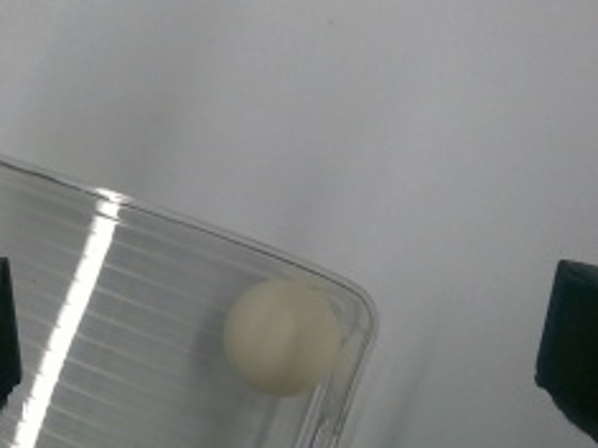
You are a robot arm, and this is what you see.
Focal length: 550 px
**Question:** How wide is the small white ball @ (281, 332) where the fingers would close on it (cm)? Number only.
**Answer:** 4.7

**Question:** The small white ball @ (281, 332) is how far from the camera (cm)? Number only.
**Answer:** 22.0

